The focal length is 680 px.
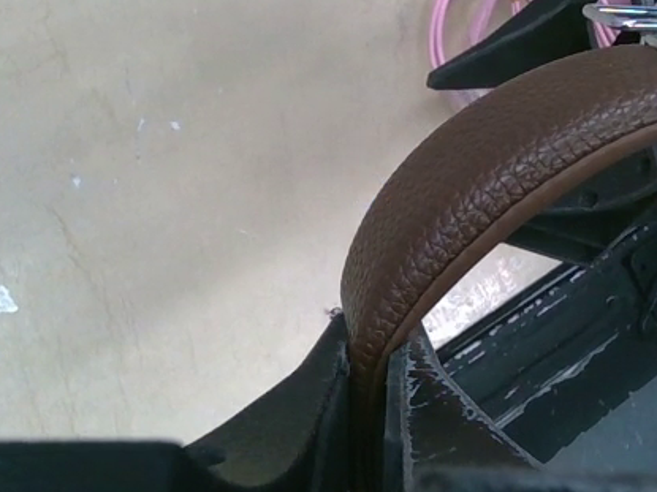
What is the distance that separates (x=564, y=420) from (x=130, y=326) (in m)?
0.329

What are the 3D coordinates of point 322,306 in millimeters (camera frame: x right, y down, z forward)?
(-3, 42, 492)

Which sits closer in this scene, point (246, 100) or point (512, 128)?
point (512, 128)

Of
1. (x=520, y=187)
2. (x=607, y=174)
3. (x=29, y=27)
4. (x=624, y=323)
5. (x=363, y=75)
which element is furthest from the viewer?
(x=624, y=323)

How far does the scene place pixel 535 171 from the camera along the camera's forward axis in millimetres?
101

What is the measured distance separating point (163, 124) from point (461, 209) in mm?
394

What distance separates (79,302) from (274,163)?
0.505 ft

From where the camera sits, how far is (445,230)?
0.106 meters

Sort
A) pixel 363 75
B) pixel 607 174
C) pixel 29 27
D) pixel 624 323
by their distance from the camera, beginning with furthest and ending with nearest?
1. pixel 624 323
2. pixel 363 75
3. pixel 29 27
4. pixel 607 174

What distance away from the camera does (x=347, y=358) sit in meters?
0.114

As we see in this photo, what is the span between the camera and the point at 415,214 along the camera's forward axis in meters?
0.111

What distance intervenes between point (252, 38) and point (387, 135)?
11.8 cm

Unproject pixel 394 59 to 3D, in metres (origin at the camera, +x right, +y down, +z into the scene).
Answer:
(0.051, -0.143, 0.512)

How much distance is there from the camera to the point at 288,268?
19.17 inches

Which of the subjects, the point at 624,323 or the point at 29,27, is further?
the point at 624,323

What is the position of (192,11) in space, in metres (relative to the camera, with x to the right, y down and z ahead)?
(-0.092, -0.162, 0.476)

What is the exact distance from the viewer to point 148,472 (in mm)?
35

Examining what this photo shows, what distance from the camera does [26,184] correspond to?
1.472ft

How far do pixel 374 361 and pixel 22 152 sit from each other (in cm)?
39.9

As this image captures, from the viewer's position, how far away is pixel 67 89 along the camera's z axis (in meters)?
0.456

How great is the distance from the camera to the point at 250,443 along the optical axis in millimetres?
80

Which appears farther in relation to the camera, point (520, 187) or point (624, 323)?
point (624, 323)

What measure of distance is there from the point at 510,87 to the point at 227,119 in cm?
38.3
